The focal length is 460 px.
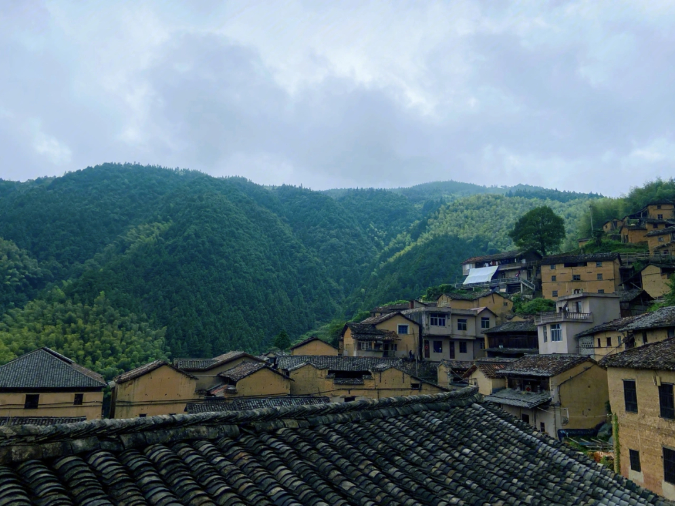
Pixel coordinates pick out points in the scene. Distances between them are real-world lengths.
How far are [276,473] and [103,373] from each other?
54.5m

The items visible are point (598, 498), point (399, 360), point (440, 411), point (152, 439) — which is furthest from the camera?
point (399, 360)

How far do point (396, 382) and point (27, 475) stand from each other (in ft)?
102

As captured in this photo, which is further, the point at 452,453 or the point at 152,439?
the point at 452,453

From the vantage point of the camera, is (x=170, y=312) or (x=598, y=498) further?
(x=170, y=312)

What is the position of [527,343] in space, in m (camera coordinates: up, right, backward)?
(-8.19, 17.07, -41.72)

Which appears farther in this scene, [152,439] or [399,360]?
[399,360]

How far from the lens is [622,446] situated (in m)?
18.5

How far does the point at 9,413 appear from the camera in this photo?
27.7m

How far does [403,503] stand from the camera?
445cm

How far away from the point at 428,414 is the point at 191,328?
74.1 meters

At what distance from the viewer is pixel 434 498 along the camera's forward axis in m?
4.70

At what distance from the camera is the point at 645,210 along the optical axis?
62.0 meters

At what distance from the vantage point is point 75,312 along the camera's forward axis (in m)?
65.9

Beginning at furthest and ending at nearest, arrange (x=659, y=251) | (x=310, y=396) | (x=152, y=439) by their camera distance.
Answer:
(x=659, y=251), (x=310, y=396), (x=152, y=439)

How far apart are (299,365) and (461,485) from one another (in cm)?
2943

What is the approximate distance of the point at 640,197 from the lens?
70.0 meters

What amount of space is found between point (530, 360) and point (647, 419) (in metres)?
13.5

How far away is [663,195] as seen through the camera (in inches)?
2581

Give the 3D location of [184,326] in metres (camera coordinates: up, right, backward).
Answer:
(-12.12, -25.33, -76.50)

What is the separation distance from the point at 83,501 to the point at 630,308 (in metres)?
46.4

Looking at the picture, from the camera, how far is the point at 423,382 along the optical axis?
33.6 metres

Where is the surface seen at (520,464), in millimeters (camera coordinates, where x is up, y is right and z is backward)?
(-2771, 2394, -6070)
